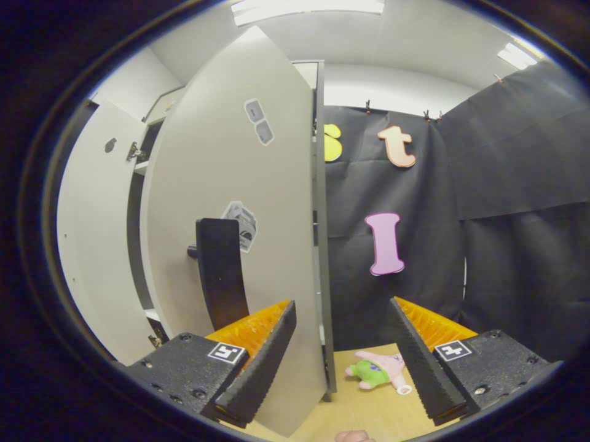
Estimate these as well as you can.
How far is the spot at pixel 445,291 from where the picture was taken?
72.2 centimetres
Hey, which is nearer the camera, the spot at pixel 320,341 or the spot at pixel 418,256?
the spot at pixel 320,341
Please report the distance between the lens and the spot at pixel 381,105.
90.0 centimetres
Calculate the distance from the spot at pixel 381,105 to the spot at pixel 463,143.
54.1 centimetres
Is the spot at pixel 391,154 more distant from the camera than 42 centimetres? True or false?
true
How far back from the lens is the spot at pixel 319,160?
32.6 centimetres
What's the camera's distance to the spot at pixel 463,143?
64.6 centimetres
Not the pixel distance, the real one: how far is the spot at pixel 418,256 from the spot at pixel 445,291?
28.9 centimetres
